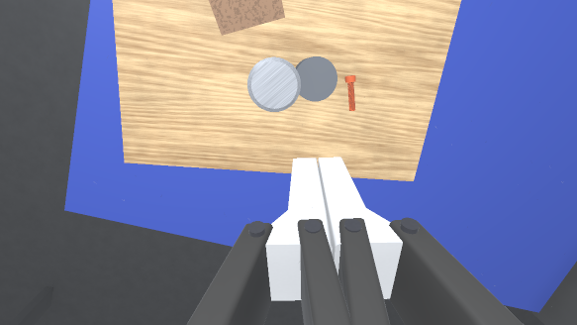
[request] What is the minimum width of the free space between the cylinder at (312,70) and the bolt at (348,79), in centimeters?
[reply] 1.7 cm.
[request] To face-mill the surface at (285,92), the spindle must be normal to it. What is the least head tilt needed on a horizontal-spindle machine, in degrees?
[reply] 90°.
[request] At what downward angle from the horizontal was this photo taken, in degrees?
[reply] 69°.
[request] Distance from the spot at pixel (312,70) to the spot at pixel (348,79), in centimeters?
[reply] 5.9 cm.
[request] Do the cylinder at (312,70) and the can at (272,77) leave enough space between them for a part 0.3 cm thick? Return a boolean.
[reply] True
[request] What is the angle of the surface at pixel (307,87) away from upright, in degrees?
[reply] 90°.
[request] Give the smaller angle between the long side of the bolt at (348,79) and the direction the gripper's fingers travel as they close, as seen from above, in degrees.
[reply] 84°.
